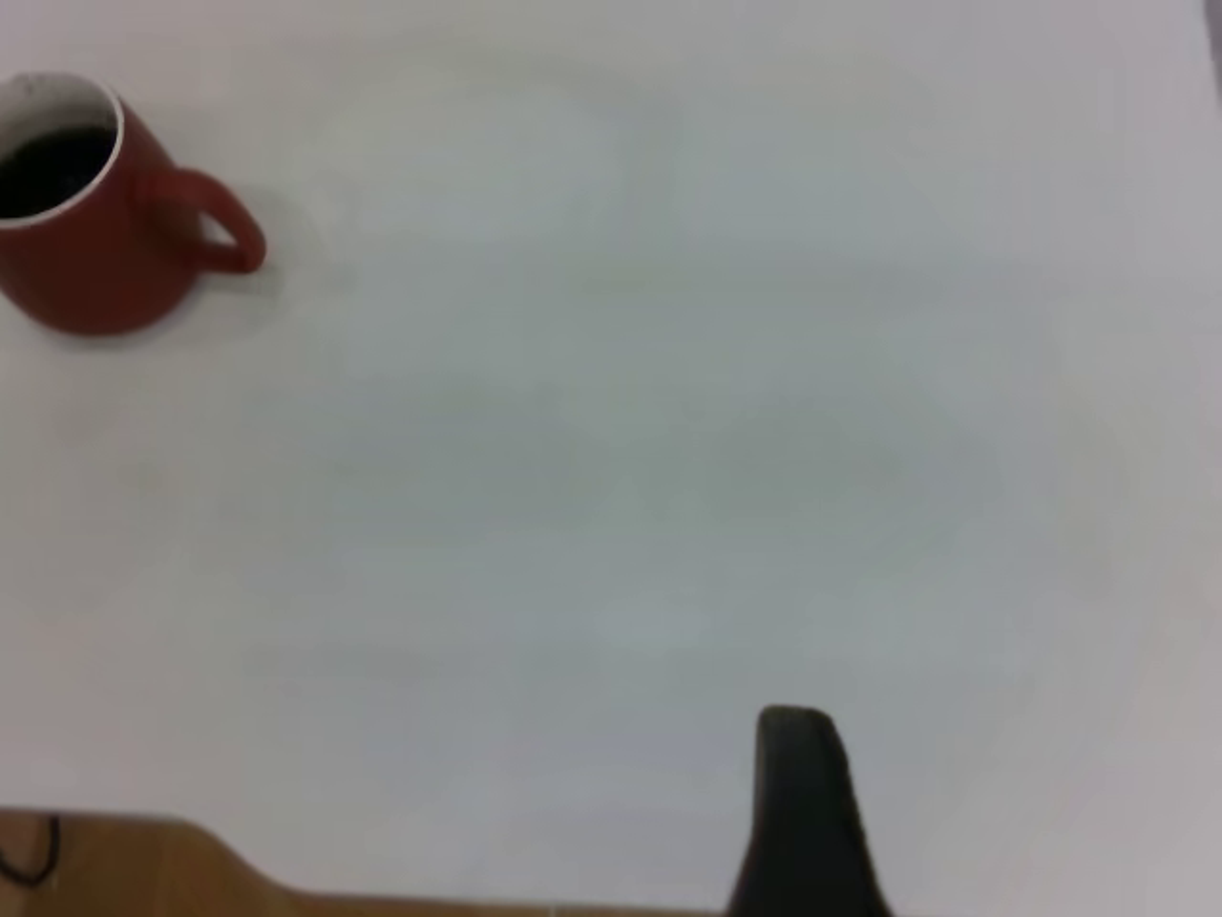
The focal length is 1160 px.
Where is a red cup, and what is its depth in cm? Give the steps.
Location: (104, 262)
Edge pixels: (132, 113), (132, 329)
Size in the image = 329 − 113 = 216 px
Actual size ≈ 9.7 cm
Distance from the camera = focal length × actual size / size in the image = 1160 × 9.7 / 216 = 52.1 cm
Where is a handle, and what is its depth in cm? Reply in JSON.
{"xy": [193, 190], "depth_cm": 48.5}
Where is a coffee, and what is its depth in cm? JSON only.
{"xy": [58, 163], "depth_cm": 52.1}
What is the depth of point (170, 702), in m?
0.470
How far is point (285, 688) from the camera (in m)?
0.471
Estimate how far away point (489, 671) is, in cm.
47.2
